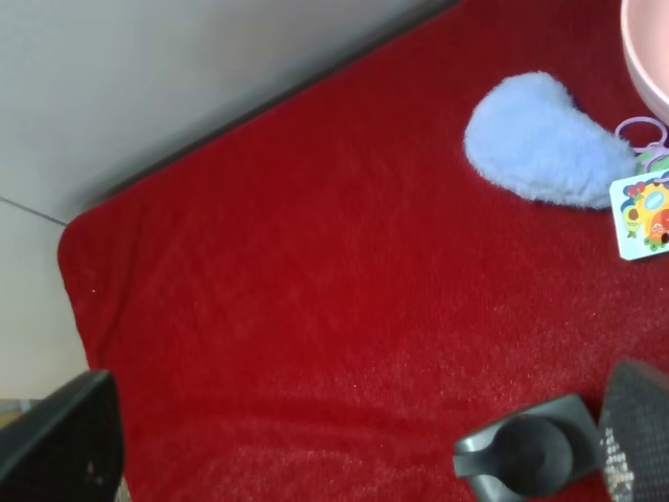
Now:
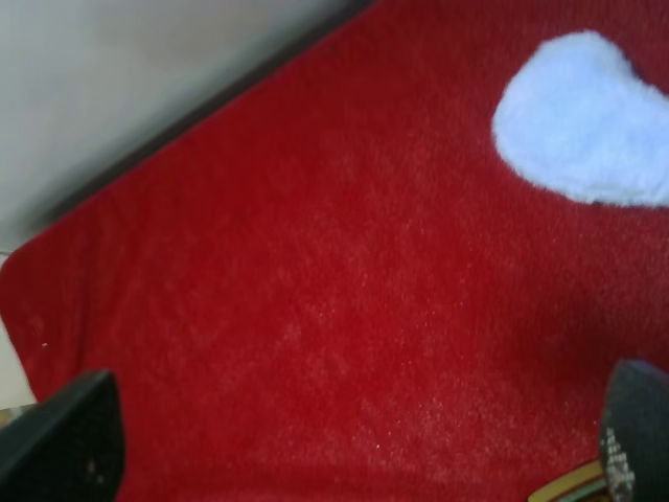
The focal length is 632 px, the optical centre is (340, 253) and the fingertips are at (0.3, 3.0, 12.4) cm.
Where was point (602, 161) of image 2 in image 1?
[540, 164]
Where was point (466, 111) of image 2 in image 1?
[448, 128]
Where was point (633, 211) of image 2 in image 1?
[567, 209]
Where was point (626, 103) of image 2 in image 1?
[563, 124]
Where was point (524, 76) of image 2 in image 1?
[489, 100]
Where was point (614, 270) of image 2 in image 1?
[551, 257]
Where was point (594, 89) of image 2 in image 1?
[540, 114]
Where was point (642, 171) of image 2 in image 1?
[570, 174]
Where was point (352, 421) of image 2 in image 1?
[337, 366]
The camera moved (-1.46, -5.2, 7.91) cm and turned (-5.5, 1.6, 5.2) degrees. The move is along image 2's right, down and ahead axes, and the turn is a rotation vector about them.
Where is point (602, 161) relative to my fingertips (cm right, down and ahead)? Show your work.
Match in image 1: (540, 164)
Lens distortion: small
Corrected for the turn = (540, 164) rotated by (5.5, -1.6, -5.2) degrees = (513, 85)
Disparity in x = 513 - 602 = -89 px
Pixels from centre = 513 - 340 = 173 px
Depth = (focal length × move right - pixels from centre × move ahead) / disparity = (632 × (-1.46) - 173 × 7.91) / (-89) = (-922.72 - 1368.43) / (-89) = -2291.15 / (-89) = 25.7 cm
Right of the camera ≈ 10.5 cm
Down from the camera ≈ -3.7 cm
Offset = (right, down, depth) - fingertips = (10.5, -3.7, 25.7) - (0.3, 3.0, 12.4) = (10.2, -6.7, 13.3) cm
Would the fingertips close on that exact spot? no
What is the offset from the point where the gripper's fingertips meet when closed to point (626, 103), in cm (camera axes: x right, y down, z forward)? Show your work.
Match in image 1: (563, 124)
Lens distortion: small
Corrected for the turn = (563, 124) rotated by (5.5, -1.6, -5.2) degrees = (533, 41)
Disparity in x = 533 - 626 = -93 px
Pixels from centre = 533 - 340 = 193 px
Depth = (focal length × move right - pixels from centre × move ahead) / disparity = (632 × (-1.46) - 193 × 7.91) / (-93) = (-922.72 - 1526.63) / (-93) = -2449.35 / (-93) = 26.3 cm
Right of the camera = (x - centre x) × depth / focal length = (626 - 340) × 26.3 / 632 = 11.9 cm
Down from the camera = (y - centre y) × depth / focal length = (103 - 253) × 26.3 / 632 = -6.2 cm
Offset = (right, down, depth) - fingertips = (11.9, -6.2, 26.3) - (0.3, 3.0, 12.4) = (11.6, -9.2, 13.9) cm
Would the fingertips close on that exact spot? no
